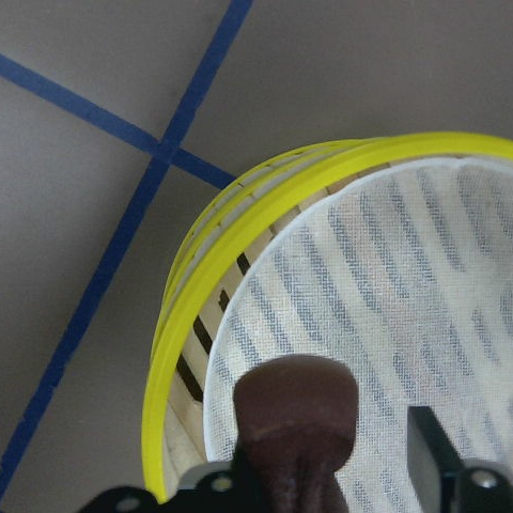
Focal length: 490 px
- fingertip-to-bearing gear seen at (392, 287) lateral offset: No bearing gear visible.
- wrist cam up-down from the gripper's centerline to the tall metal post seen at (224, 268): Not in this picture.
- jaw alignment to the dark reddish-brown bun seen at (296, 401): Left by 0.013 metres, up by 0.027 metres.
